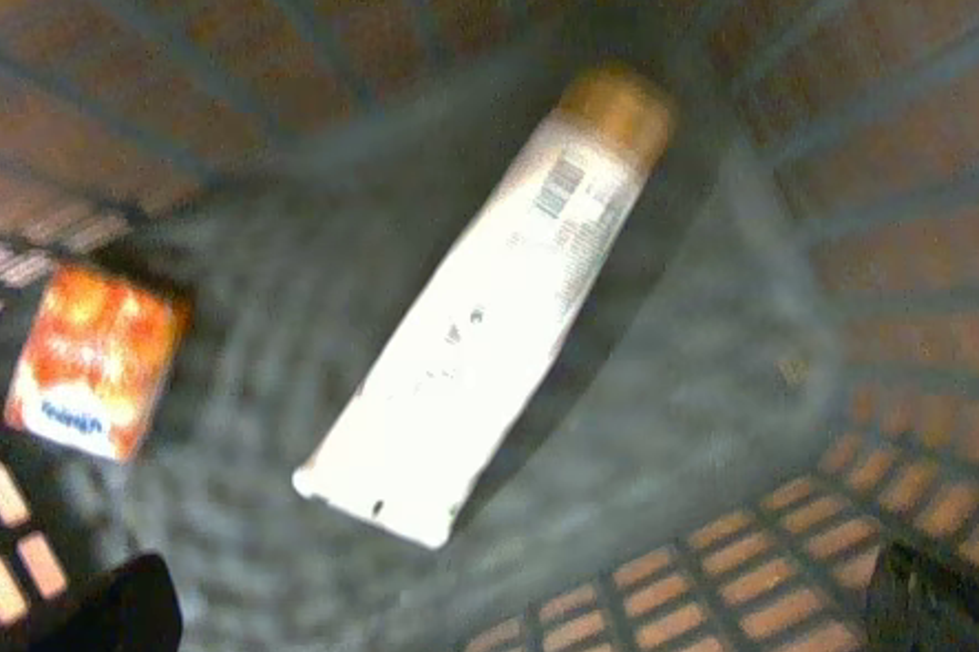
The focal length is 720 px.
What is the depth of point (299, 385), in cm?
32.6
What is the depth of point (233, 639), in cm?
32.9
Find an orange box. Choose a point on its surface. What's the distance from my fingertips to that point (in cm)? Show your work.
Where the fingertips would meet: pixel (520, 589), depth ≈ 9.5 cm
Orange box: pixel (100, 345), depth ≈ 30.1 cm
Forward = object depth - fingertip depth = 30.1 - 9.5 = 20.6 cm
Right of the fingertips ≈ -18.0 cm
Down from the fingertips ≈ -2.9 cm
Total distance = √(forward² + right² + down²) = √(20.6² + (-18.0)² + (-2.9)²) = 27.5 cm
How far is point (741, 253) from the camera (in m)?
0.327
